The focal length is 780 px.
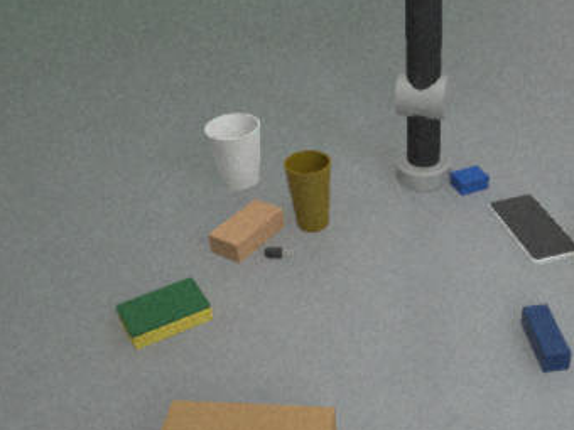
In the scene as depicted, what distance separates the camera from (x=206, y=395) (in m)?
0.901

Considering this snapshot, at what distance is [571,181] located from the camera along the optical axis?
1188 mm

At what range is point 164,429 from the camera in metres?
0.783

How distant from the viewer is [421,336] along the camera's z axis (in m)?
0.942

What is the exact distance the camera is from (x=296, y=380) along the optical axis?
905mm

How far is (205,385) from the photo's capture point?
91.5 centimetres

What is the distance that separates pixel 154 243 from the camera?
45.72 inches

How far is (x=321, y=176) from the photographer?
1.085 meters

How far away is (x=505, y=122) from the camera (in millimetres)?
1362
